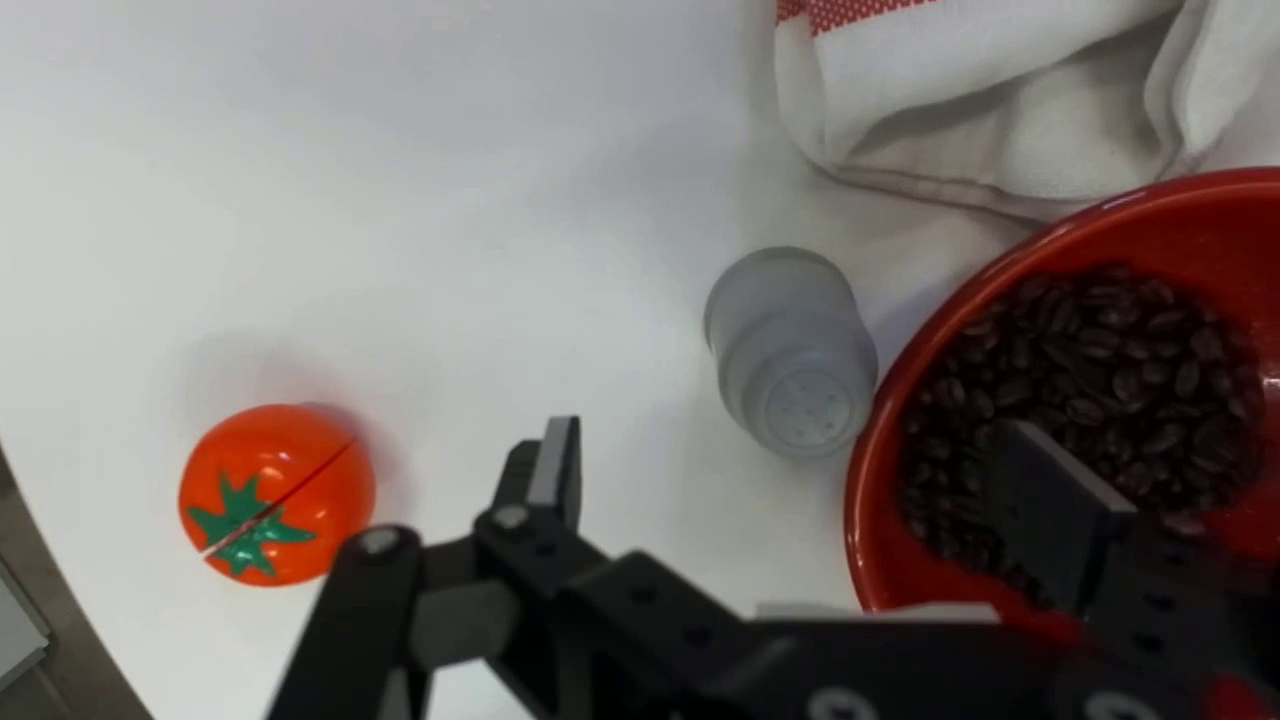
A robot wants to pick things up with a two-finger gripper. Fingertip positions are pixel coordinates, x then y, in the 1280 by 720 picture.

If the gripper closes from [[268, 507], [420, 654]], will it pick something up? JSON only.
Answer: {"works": false, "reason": "finger_hits_object"}

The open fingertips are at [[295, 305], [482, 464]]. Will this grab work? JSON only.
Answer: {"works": false, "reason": "misses"}

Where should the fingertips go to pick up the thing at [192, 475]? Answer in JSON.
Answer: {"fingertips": [[209, 392], [379, 549]]}

